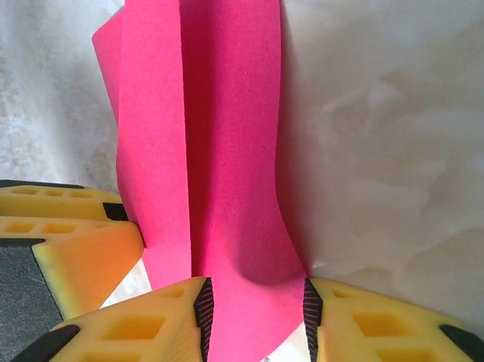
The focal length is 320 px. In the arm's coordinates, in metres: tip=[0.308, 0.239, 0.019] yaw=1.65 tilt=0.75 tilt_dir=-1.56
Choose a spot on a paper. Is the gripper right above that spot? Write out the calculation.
Paper: pixel (242, 247)
Where the gripper would land: (269, 284)
Gap right in the picture ≈ -0.009 m
Gap up in the picture ≈ 0.009 m
Picture right, in the arm's axes = (cos(yaw), sin(yaw)) = (cos(1.65), sin(1.65)) = (-0.079, 0.997)
Picture up, in the arm's axes = (-sin(yaw), cos(yaw)) = (-0.997, -0.079)
Move = gap right × picture right + gap up × picture up = -0.009 × (-0.079, 0.997) + 0.009 × (-0.997, -0.079) = (-0.008, -0.010) m
Target = tip + move = (0.308, 0.239) + (-0.008, -0.010) = (0.300, 0.229) m
Distance to move = √((-0.008)² + (-0.010)²) = 0.013 m
Lined up (within 0.02 m)? 0.013 < 0.02, so yes
